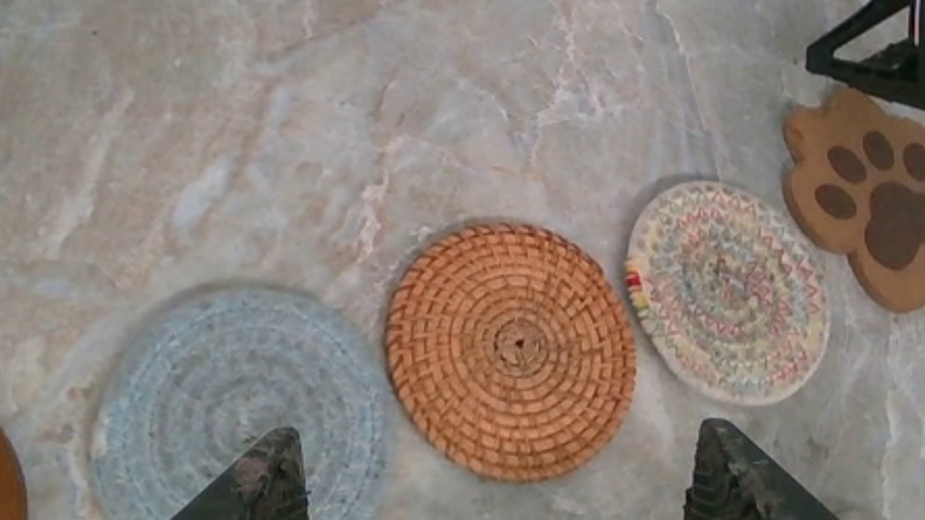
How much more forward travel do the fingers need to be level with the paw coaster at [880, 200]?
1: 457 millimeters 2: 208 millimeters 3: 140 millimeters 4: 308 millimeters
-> 4
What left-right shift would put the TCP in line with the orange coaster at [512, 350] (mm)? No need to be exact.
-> right 8 millimeters
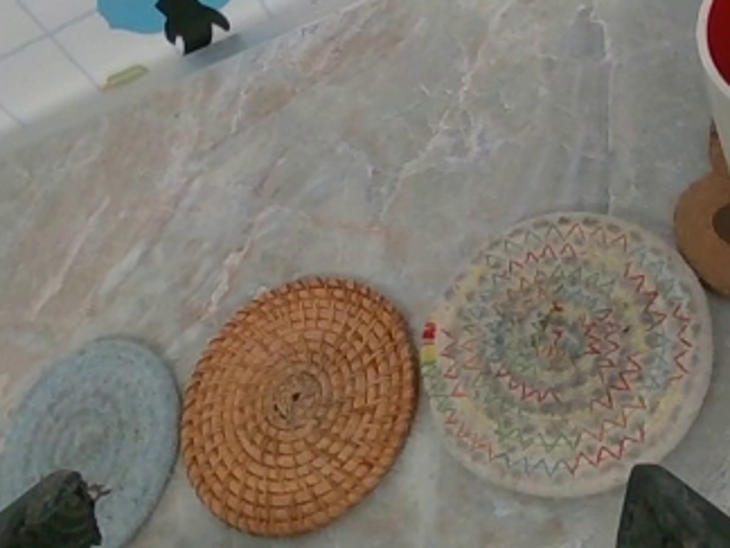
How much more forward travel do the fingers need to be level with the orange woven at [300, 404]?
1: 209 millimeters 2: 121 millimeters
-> 1
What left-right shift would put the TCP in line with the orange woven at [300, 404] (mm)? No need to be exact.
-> left 19 millimeters
